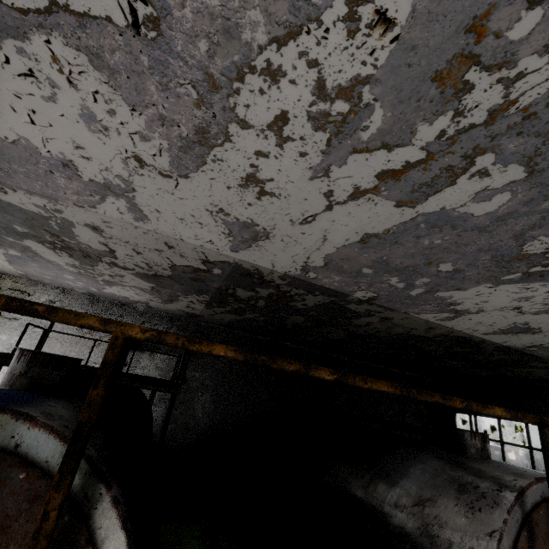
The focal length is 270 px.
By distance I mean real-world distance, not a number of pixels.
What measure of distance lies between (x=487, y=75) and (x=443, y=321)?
714 centimetres

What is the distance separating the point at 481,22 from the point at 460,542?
617 cm

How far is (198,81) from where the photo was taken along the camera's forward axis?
2740mm

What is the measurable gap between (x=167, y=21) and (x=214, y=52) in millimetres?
413

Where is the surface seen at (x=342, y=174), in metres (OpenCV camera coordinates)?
(0.88, -1.29, 3.53)

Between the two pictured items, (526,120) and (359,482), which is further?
(359,482)

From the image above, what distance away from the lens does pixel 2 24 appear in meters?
2.57

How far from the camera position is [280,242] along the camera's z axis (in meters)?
5.39

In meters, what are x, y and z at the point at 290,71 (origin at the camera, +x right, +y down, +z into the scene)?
(0.15, -1.86, 2.51)

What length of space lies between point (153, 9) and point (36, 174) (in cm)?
397

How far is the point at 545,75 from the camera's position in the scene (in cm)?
221

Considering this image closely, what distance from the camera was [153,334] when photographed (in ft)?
8.20

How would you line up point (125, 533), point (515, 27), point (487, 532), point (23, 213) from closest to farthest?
point (515, 27)
point (125, 533)
point (487, 532)
point (23, 213)

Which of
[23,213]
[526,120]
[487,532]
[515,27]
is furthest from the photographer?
[23,213]

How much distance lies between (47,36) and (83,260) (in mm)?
7213

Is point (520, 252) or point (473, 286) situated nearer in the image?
point (520, 252)

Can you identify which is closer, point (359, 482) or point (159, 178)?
point (159, 178)

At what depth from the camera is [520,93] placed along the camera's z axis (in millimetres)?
2363

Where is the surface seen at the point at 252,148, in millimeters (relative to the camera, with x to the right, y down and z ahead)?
(-271, -1558, 3402)

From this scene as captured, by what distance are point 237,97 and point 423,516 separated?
6.77m

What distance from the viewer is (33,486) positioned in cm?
219

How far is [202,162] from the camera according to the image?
3.77 meters

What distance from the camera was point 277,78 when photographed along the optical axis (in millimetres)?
2590
